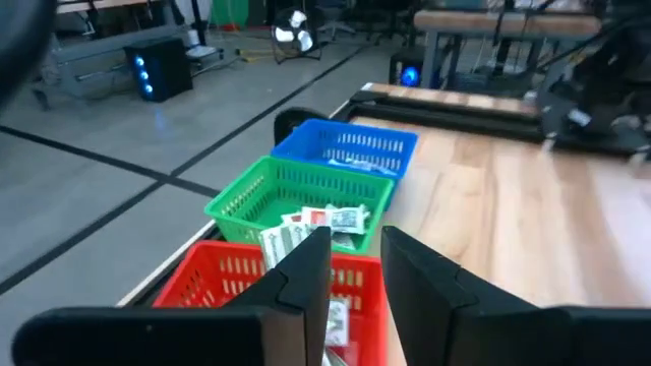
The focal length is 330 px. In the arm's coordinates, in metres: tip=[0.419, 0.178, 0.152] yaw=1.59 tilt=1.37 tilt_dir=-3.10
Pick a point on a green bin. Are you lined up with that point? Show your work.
Green bin: pixel (295, 193)
Where the gripper would land if lowered vertically: below the image
Gap right in the image ≈ -0.060 m
Gap up in the image ≈ 0.238 m
Image right, in the arm's axes = (cos(yaw), sin(yaw)) = (cos(1.59), sin(1.59)) = (-0.019, 1.000)
Image up, in the arm's axes = (-sin(yaw), cos(yaw)) = (-1.000, -0.019)
Move = gap right × image right + gap up × image up = -0.060 × (-0.019, 1.000) + 0.238 × (-1.000, -0.019) = (-0.237, -0.065) m
New position = tip + move = (0.419, 0.178) + (-0.237, -0.065) = (0.182, 0.113) m
Distance to move = √((-0.237)² + (-0.065)²) = 0.246 m
Lined up (within 0.02 m)? 0.246 ≥ 0.02, so no
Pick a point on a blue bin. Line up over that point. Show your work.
Blue bin: pixel (350, 147)
Where the gripper would land if lowered vertically: below the image
Gap right in the image ≈ 0.008 m
Gap up in the image ≈ 0.329 m
Image right, in the arm's axes = (cos(yaw), sin(yaw)) = (cos(1.59), sin(1.59)) = (-0.019, 1.000)
Image up, in the arm's axes = (-sin(yaw), cos(yaw)) = (-1.000, -0.019)
Move = gap right × image right + gap up × image up = 0.008 × (-0.019, 1.000) + 0.329 × (-1.000, -0.019) = (-0.329, 0.002) m
New position = tip + move = (0.419, 0.178) + (-0.329, 0.002) = (0.090, 0.180) m
Distance to move = √((-0.329)² + 0.002²) = 0.329 m
Lined up already (within 0.02 m)? 0.329 ≥ 0.02, so no
